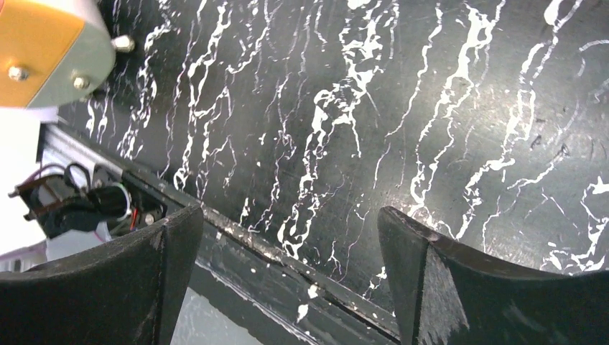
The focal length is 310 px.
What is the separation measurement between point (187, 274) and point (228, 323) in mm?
399

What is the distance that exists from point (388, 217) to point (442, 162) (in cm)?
21.7

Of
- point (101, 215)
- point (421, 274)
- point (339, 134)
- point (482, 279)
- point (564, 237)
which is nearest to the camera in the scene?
point (482, 279)

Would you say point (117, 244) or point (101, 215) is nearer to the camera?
point (117, 244)

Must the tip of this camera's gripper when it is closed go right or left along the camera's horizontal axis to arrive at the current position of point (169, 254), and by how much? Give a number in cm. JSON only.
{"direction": "left", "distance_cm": 4.1}

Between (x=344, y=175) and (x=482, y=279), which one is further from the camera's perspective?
(x=344, y=175)

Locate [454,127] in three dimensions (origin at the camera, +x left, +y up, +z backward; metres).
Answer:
(-0.150, 0.048, -0.311)

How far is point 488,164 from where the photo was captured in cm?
30.0

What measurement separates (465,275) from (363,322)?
0.349 meters

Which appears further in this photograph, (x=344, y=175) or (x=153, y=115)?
(x=153, y=115)

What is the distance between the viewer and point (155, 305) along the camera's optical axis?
100 millimetres

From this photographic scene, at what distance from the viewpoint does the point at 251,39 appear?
1.336ft

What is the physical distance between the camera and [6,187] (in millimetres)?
640

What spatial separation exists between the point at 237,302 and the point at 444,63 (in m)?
0.415

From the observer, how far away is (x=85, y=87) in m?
0.498

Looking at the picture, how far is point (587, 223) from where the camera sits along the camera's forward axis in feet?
0.888

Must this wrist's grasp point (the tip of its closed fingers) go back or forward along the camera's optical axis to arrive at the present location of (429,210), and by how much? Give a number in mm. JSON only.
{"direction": "forward", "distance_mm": 180}

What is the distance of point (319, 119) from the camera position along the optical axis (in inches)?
14.81

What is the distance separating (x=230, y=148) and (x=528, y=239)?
36.6 centimetres

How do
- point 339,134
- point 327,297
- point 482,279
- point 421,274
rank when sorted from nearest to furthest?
point 482,279, point 421,274, point 339,134, point 327,297

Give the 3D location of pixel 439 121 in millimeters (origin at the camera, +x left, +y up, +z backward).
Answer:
(-137, 55, -316)

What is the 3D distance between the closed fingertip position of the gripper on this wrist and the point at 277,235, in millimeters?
280

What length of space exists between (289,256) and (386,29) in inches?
11.73

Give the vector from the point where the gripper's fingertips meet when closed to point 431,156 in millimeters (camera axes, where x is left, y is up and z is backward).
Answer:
(-139, 38, -174)

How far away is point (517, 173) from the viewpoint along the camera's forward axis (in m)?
0.291

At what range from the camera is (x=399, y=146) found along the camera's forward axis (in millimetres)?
336

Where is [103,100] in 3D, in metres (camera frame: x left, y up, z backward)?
(0.368, 0.136, -0.564)
